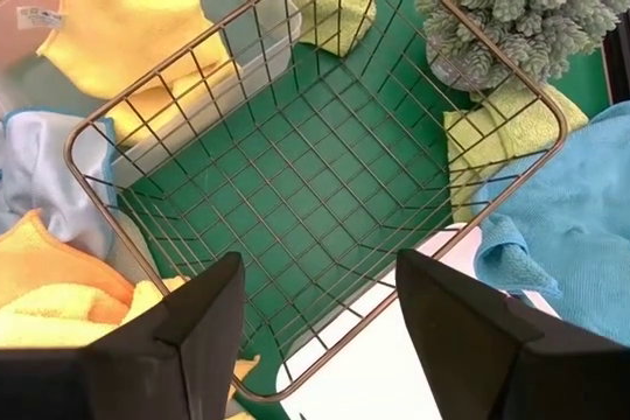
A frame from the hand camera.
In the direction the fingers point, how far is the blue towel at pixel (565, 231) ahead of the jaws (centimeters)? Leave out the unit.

20.5

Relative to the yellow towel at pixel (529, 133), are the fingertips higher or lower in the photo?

lower

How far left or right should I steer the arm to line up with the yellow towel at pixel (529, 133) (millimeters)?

215 right

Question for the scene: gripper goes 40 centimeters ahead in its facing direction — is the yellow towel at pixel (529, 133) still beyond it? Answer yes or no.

no

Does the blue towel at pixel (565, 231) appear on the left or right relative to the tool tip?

right

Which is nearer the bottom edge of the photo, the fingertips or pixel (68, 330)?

pixel (68, 330)

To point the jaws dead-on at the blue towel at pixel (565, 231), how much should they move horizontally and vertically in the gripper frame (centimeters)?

23.7 right and 7.7 down

